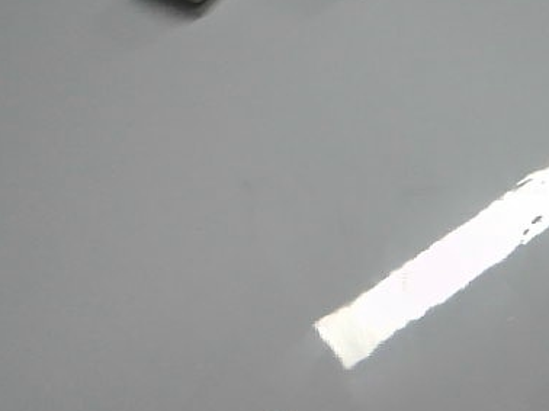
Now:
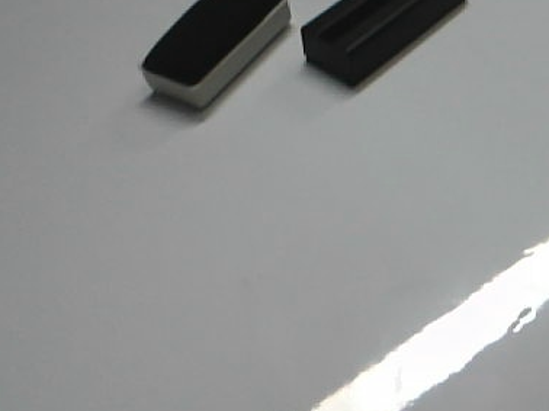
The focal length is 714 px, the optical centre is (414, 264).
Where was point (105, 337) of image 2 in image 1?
[102, 244]
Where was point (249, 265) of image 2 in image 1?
[249, 174]
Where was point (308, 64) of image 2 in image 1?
out of view
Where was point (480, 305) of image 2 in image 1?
[487, 223]
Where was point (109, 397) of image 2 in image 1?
[109, 305]
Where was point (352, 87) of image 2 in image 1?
out of view
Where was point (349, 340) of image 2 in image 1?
[353, 255]
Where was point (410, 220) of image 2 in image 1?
[417, 131]
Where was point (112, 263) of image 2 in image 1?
[107, 168]
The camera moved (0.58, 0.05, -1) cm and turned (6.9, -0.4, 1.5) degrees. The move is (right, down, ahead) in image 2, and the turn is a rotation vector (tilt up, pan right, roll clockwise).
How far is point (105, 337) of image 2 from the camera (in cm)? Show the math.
In image 1: (102, 244)
Lens distortion: small
With the camera's turn undone = (102, 244) rotated by (-6.9, 0.4, -1.5) degrees = (107, 338)
Parallax in x = 107 - 105 = 2 px, too small to triangulate
Depth ≈ 39.7 cm
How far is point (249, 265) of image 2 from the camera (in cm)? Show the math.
In image 1: (249, 174)
Lens distortion: small
With the camera's turn undone = (249, 174) rotated by (-6.9, 0.4, -1.5) degrees = (254, 265)
Parallax in x = 254 - 249 = 5 px, too small to triangulate
Depth ≈ 41.7 cm
